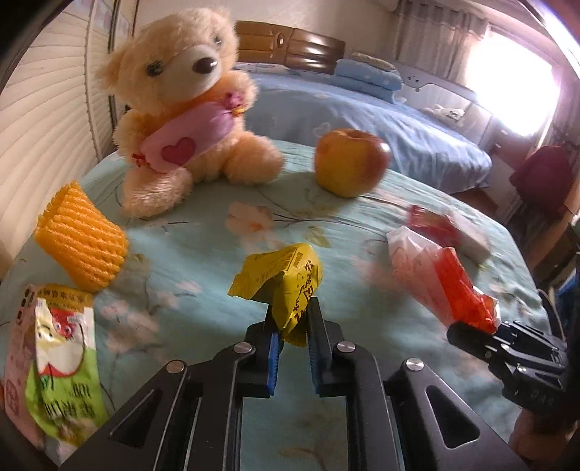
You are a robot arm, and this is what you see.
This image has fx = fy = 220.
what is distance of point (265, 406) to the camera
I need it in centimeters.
About 10.6 centimeters.
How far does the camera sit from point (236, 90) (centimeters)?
Point (236, 90) sits about 15.2 centimeters away.
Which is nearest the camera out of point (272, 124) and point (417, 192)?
It looks like point (417, 192) is nearer.
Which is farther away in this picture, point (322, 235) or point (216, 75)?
It's point (322, 235).
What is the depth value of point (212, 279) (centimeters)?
Roughly 16.0 centimeters.
